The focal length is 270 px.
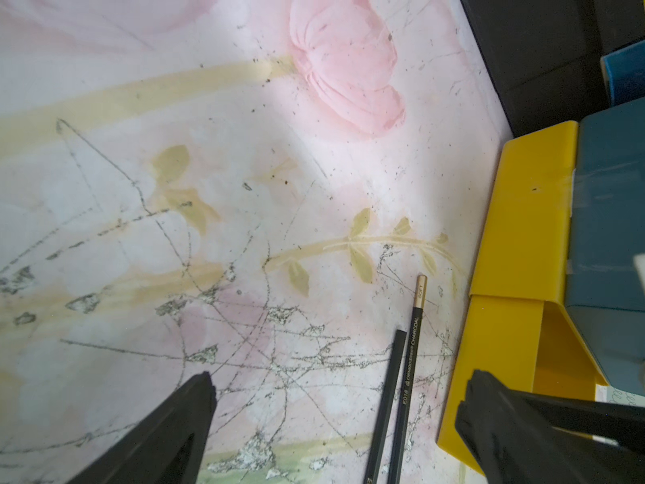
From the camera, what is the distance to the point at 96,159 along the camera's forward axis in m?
0.112

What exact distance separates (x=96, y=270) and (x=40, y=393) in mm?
40

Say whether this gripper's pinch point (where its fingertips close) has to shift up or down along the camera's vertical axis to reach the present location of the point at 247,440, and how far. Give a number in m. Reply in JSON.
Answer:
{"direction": "down", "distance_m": 0.042}

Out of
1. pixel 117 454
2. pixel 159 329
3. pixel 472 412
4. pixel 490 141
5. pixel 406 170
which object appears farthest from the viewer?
pixel 490 141

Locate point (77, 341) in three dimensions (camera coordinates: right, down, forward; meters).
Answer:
(-0.088, 0.034, 0.106)

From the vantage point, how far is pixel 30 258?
0.330 feet

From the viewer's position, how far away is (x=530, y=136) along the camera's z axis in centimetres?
29.7

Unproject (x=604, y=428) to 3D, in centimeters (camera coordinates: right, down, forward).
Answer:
(13.2, 8.2, 12.0)

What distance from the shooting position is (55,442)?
10.2 cm

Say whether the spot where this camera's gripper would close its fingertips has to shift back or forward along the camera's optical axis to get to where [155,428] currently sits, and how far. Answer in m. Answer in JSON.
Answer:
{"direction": "back", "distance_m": 0.023}

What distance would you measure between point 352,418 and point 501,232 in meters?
0.215

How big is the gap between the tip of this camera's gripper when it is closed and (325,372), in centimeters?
7.3

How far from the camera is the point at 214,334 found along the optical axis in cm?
13.2

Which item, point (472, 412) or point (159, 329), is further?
point (159, 329)

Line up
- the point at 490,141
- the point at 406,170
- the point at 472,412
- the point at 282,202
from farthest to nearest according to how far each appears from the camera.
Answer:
the point at 490,141 → the point at 406,170 → the point at 282,202 → the point at 472,412

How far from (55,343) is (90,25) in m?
0.115

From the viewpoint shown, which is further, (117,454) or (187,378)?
(187,378)

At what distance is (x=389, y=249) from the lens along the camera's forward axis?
0.667 ft

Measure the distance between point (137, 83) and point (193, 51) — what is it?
31 mm

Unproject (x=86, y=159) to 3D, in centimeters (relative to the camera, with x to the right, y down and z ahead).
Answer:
(-9.0, -3.0, 11.0)

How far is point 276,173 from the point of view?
155 mm

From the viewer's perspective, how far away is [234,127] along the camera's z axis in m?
0.143

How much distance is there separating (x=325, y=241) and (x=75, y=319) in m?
0.115

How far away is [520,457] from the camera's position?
0.069m

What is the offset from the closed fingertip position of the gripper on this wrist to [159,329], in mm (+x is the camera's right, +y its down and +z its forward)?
(-75, -14, 24)

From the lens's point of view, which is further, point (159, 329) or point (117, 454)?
point (159, 329)

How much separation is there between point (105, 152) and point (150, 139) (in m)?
0.017
